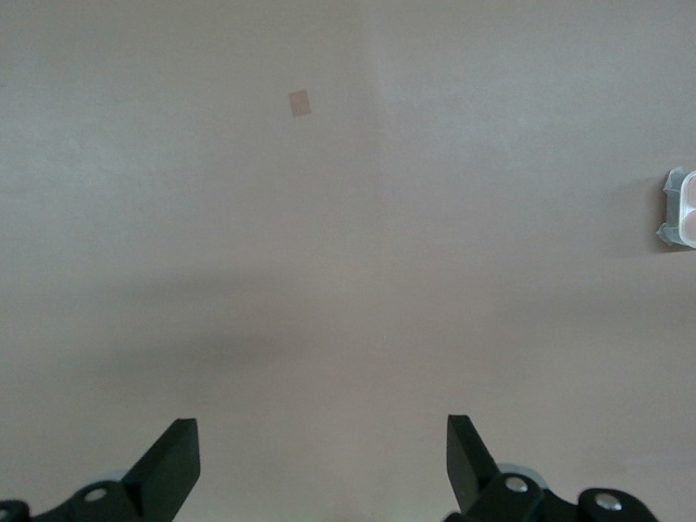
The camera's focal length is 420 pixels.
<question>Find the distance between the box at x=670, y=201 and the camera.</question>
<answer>~55.8 centimetres</answer>
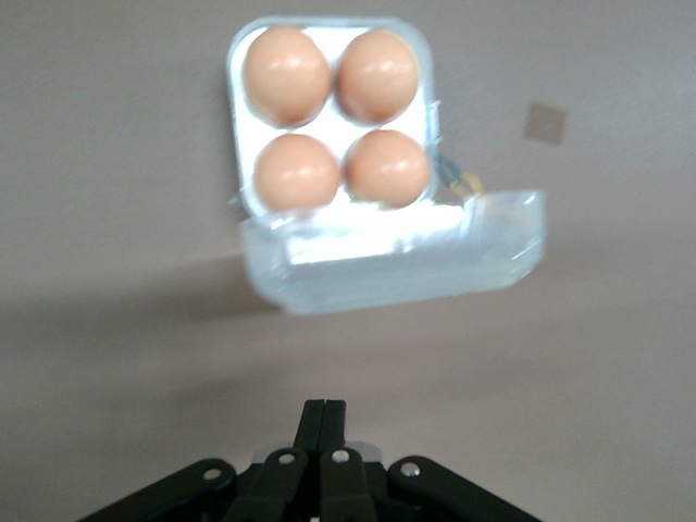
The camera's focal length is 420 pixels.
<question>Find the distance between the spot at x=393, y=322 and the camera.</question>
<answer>~26.6 centimetres</answer>
